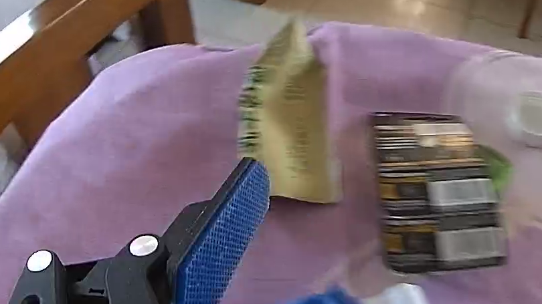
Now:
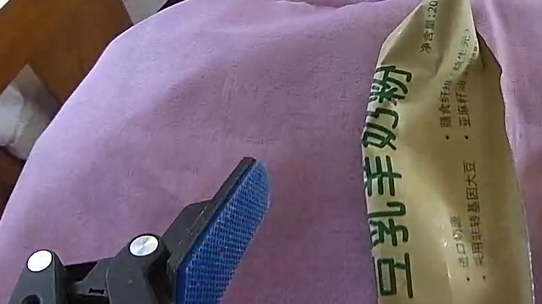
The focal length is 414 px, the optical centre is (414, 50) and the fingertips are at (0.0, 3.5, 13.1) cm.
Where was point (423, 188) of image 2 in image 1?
[272, 132]
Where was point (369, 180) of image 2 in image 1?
[243, 134]
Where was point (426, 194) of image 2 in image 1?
[273, 135]
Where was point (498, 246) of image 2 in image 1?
[317, 165]
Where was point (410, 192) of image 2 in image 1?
[264, 135]
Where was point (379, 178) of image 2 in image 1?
[248, 131]
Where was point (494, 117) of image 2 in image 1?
[320, 96]
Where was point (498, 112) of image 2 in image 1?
[323, 93]
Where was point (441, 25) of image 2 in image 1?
[285, 42]
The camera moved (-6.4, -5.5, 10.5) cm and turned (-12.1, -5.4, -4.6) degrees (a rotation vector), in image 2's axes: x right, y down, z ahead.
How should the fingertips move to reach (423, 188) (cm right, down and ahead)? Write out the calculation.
Match in image 1: (272, 132)
Lens distortion: small
Corrected for the turn = (272, 132) rotated by (12.1, 5.4, 4.6) degrees = (314, 33)
Shift in y = 33 - 188 = -155 px
Pixels from centre = 33 - 50 = -17 px
Depth = (focal length × move down - pixels from centre × move ahead) / shift = (414 × (-5.5) - (-17) × 10.5) / (-155) = (-2277 - (-178.5)) / (-155) = -2098.5 / (-155) = 13.5 cm
Right of the camera ≈ 0.3 cm
Down from the camera ≈ 4.7 cm
Offset = (right, down, depth) - fingertips = (0.3, 4.7, 13.5) - (0.0, 3.5, 13.1) = (0.3, 1.2, 0.4) cm
If I closed now, would that point be between the fingertips? maybe
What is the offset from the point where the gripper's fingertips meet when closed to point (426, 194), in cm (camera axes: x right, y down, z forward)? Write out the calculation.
Match in image 1: (273, 135)
Lens distortion: small
Corrected for the turn = (273, 135) rotated by (12.1, 5.4, 4.6) degrees = (315, 36)
Shift in y = 36 - 194 = -158 px
Pixels from centre = 36 - 50 = -14 px
Depth = (focal length × move down - pixels from centre × move ahead) / shift = (414 × (-5.5) - (-14) × 10.5) / (-158) = (-2277 - (-147)) / (-158) = -2130 / (-158) = 13.5 cm
Right of the camera ≈ 0.4 cm
Down from the camera ≈ 4.9 cm
Offset = (right, down, depth) - fingertips = (0.4, 4.9, 13.5) - (0.0, 3.5, 13.1) = (0.4, 1.4, 0.4) cm
If I closed now, would that point be between the fingertips? maybe
